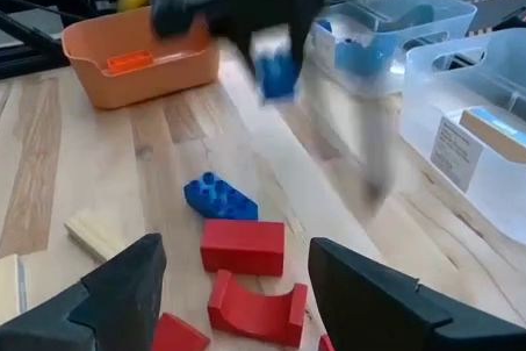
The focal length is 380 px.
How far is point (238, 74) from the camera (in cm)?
54.1
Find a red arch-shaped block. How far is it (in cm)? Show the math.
Position in the image: (258, 316)
Opposite edges: (210, 299), (304, 316)
Apparent size = sqrt((304 - 210)^2 + (316 - 299)^2) = 96 px
True size: about 5.8 cm
Distance from the camera = focal length * true size / apparent size = 380 * 5.8 / 96 = 23.0 cm
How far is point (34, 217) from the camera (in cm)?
36.4
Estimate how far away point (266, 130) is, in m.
0.428
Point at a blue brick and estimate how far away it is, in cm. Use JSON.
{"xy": [216, 200], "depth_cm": 32.5}
